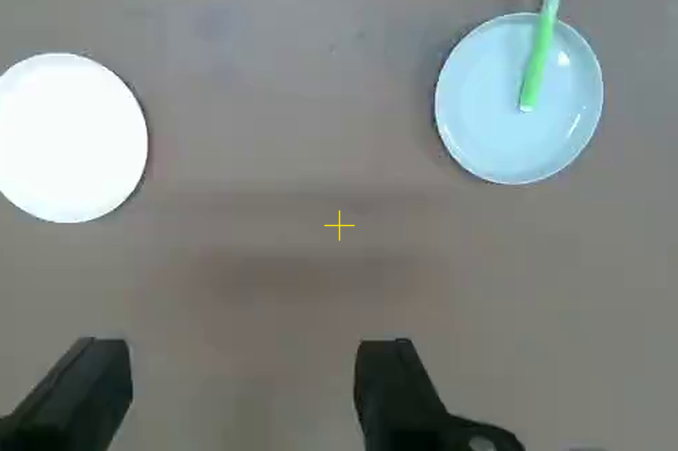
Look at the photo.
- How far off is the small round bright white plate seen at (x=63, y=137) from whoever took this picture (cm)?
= 58.4
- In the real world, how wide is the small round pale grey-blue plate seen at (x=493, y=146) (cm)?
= 18.7
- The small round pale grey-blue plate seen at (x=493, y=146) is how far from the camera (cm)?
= 58.6
